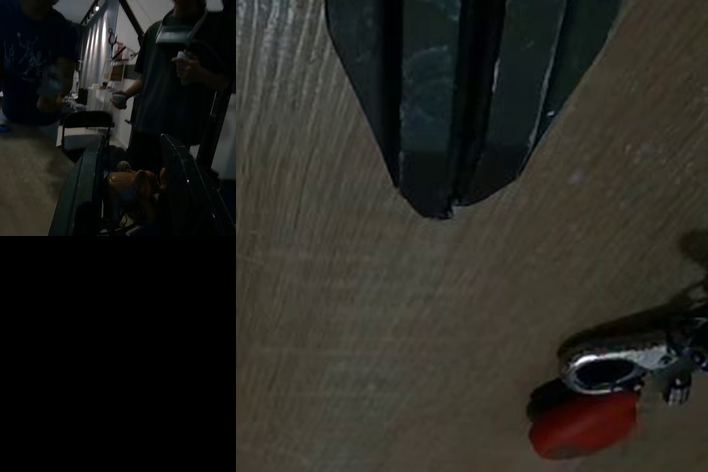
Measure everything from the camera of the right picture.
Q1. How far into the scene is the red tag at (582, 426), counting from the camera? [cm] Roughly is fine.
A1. ~26 centimeters

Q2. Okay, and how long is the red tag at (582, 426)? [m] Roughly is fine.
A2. ~0.04 meters

